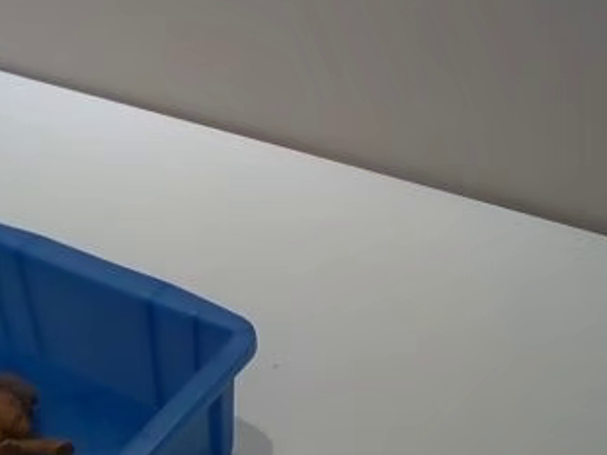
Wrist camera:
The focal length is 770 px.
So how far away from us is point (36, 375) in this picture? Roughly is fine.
38 cm.
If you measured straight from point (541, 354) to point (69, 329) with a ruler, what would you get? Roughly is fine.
25 cm.
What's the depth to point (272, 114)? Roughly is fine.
60 cm.
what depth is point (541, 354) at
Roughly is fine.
42 cm.
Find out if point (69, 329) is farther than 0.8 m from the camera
No.
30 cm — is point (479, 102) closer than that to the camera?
No.
